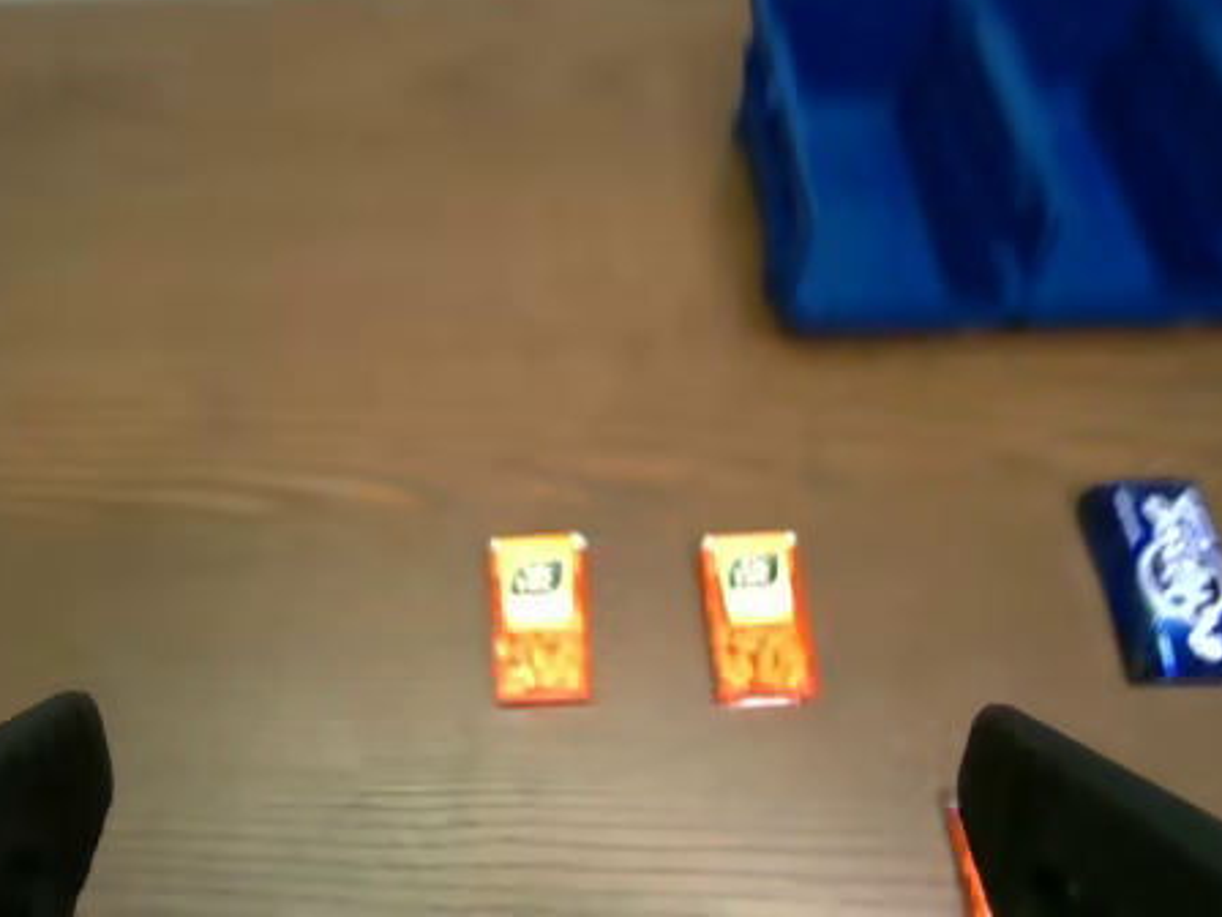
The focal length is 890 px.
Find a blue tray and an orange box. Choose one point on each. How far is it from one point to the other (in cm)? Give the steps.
Blue tray: pixel (986, 99), depth ≈ 37.7 cm
Orange box: pixel (538, 566), depth ≈ 34.8 cm
Gap across the image ≈ 27.5 cm
Depth gap = 37.7 - 34.8 = 2.9 cm
Distance = √(gap across the image² + depth gap²) = √(27.5² + 2.9²) = 27.7 cm
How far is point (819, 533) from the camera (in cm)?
36.5
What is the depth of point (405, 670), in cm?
34.5
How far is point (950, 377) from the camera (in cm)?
39.7
